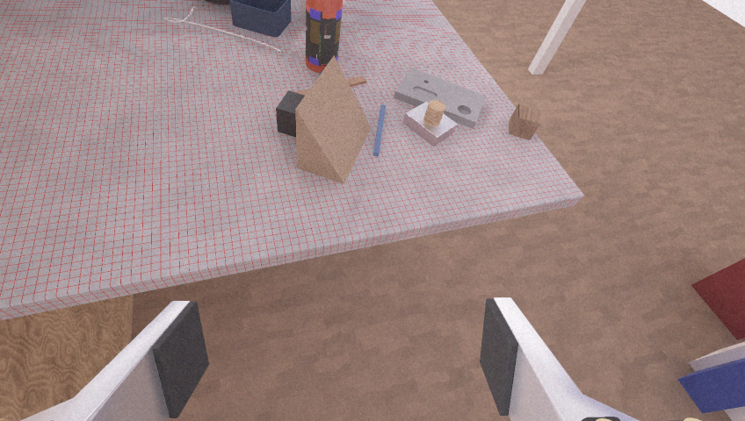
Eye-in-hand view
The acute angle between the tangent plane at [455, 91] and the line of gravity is 90°.
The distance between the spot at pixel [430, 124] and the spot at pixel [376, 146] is 10.3 cm.
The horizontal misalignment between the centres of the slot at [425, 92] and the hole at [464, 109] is 7.9 cm.
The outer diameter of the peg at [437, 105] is 2.8 cm.
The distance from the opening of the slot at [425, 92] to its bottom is 0.4 cm.
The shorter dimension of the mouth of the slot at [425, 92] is 2.1 cm.
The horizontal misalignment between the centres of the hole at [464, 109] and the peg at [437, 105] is 8.5 cm.
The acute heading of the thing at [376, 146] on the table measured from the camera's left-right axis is 84°.
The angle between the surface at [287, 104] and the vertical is 90°.
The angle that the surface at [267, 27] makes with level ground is 90°.
